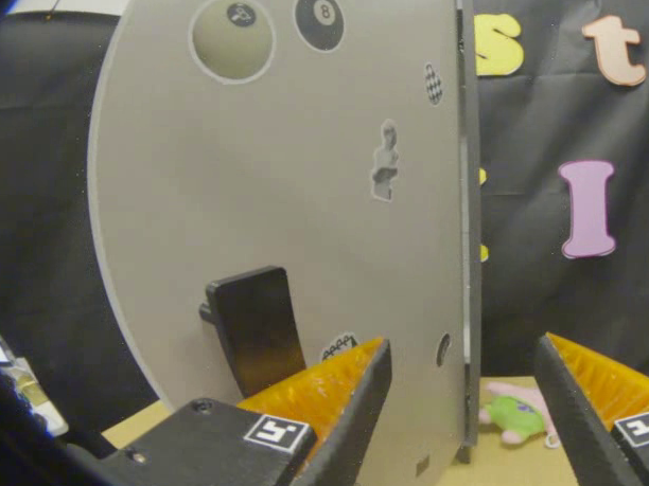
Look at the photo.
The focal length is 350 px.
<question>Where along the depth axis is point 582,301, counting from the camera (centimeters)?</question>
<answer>76.6 centimeters</answer>
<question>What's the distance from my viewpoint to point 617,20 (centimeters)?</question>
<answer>52.2 centimeters</answer>
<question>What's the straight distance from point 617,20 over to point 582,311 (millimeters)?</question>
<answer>1038 millimeters</answer>
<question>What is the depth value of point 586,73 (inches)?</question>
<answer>24.5 inches</answer>
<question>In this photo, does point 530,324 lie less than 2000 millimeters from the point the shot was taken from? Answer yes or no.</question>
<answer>yes</answer>
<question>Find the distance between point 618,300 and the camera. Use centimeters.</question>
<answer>71.0 centimeters</answer>
